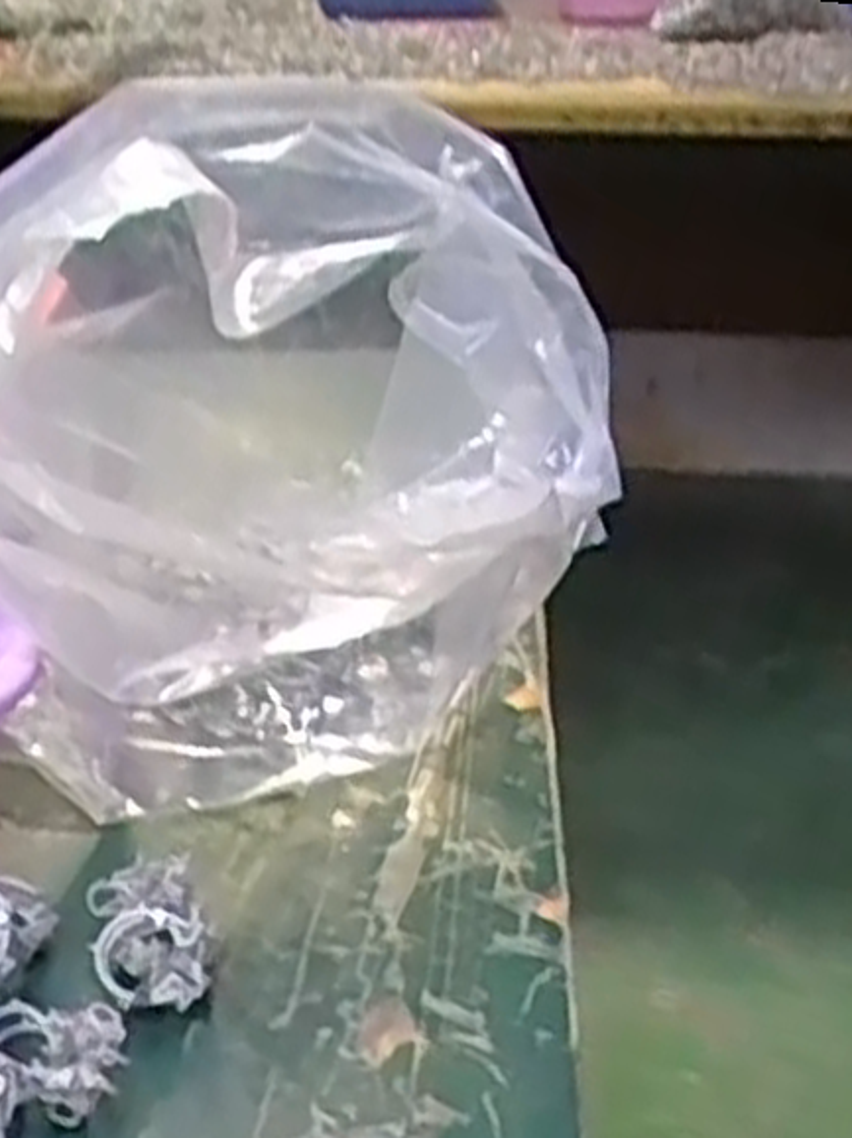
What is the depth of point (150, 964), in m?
0.39
